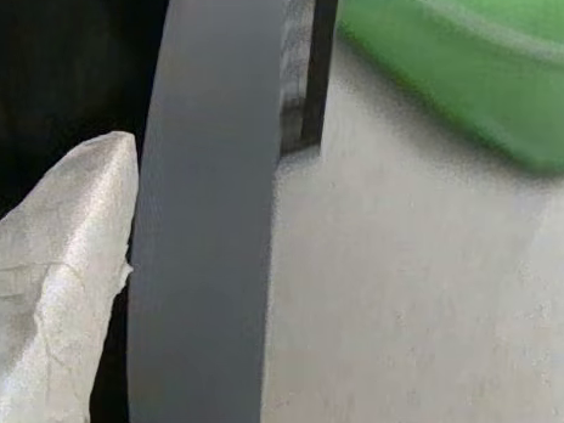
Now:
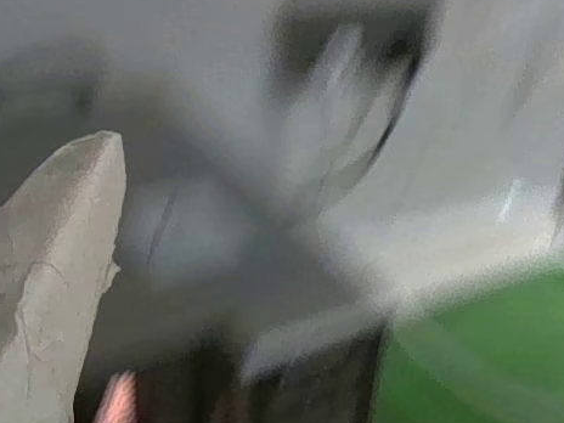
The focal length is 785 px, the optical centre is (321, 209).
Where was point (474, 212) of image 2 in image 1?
out of view
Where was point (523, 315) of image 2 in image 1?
out of view
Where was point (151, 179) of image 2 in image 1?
out of view
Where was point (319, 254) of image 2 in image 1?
out of view
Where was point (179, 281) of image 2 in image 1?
out of view
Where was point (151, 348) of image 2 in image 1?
out of view
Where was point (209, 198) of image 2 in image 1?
out of view
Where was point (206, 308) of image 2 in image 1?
out of view
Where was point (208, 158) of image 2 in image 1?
out of view
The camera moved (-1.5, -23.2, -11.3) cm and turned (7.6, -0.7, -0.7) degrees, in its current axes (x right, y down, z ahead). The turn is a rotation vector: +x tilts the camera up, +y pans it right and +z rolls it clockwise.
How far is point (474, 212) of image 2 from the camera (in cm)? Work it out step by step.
In image 1: out of view, so can't triangulate
Depth ≈ 98.0 cm
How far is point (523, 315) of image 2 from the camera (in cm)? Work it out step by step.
In image 1: out of view, so can't triangulate
Depth ≈ 86.4 cm
